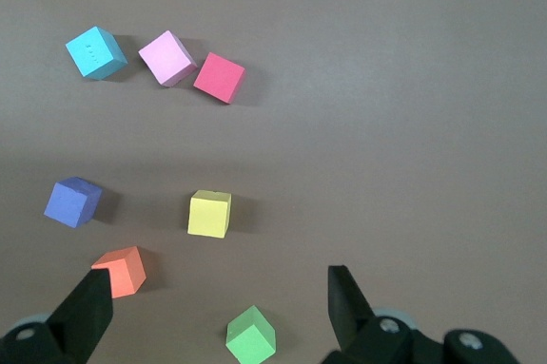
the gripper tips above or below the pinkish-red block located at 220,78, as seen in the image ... below
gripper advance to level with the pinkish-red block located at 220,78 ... 419 mm
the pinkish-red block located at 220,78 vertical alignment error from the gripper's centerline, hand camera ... 103 mm up
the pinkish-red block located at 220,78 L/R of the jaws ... left
